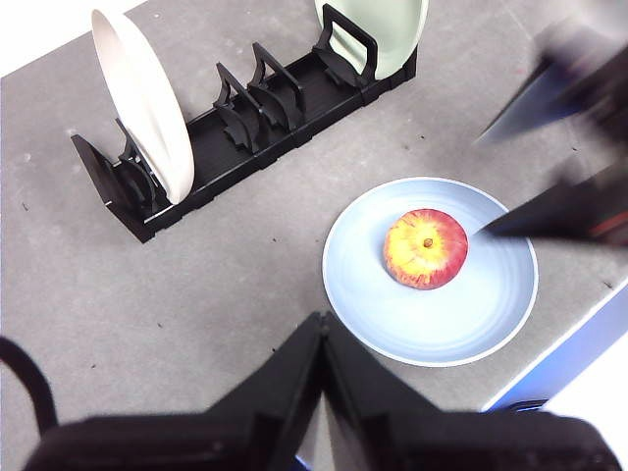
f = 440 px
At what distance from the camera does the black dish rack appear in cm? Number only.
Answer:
53.8
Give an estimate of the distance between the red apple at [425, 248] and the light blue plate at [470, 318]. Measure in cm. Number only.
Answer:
7.8
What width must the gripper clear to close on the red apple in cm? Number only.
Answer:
7.9
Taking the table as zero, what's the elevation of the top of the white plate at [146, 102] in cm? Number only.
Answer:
20.2
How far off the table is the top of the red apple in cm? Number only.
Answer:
4.7
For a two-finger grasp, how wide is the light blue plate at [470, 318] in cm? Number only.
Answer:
19.8
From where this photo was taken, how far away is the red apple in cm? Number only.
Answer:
41.0
